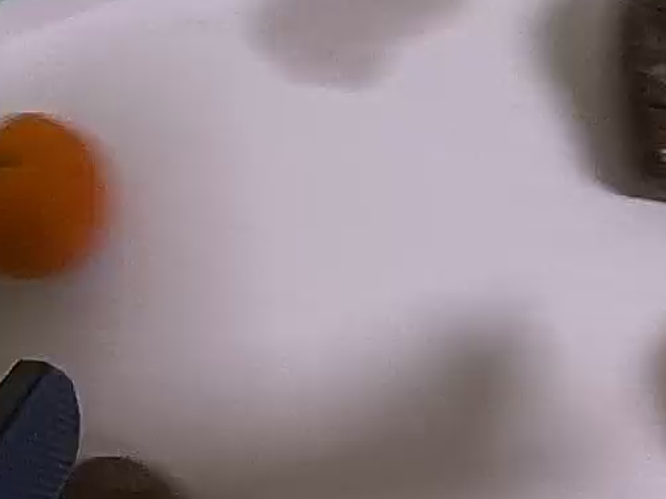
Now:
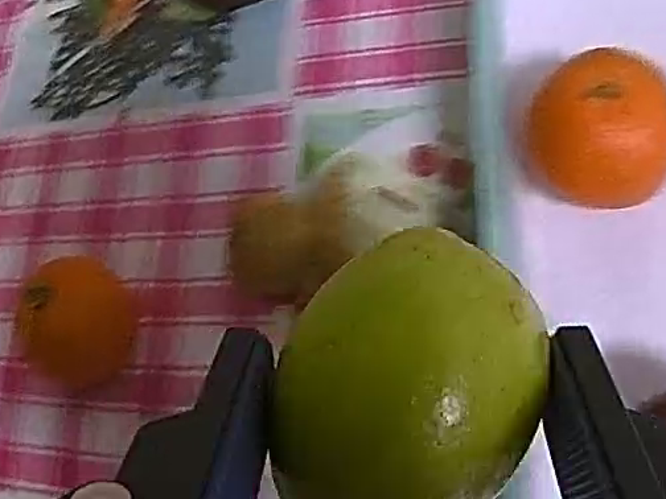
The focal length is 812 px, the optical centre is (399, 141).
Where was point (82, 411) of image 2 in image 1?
out of view
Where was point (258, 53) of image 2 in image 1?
out of view
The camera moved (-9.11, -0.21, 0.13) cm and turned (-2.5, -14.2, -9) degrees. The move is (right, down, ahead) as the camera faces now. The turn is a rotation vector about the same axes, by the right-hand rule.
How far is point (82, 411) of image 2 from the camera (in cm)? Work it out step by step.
Match in image 1: out of view, so can't triangulate
Depth ≈ 20.8 cm
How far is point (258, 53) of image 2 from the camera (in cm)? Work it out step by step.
Match in image 1: out of view, so can't triangulate
Depth ≈ 25.3 cm
